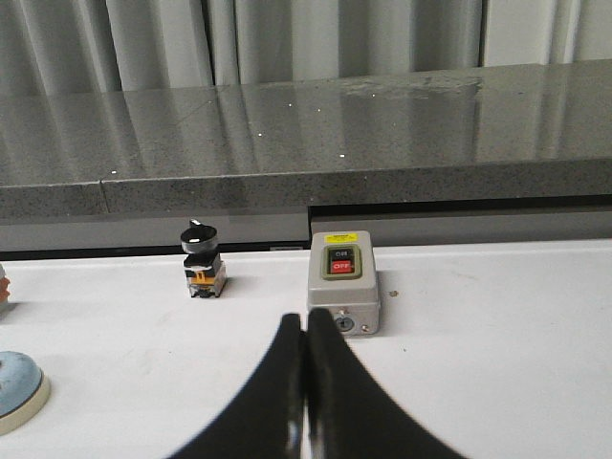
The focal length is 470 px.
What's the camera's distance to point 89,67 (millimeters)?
Roughly 1089 millimeters.
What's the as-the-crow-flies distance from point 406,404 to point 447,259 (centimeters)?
Roughly 20.2 centimeters.
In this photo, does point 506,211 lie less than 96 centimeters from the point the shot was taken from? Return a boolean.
True
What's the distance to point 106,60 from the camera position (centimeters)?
Roughly 106.8 centimeters.
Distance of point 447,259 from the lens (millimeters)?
Roughly 492 millimeters.
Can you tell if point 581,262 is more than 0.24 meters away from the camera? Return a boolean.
True
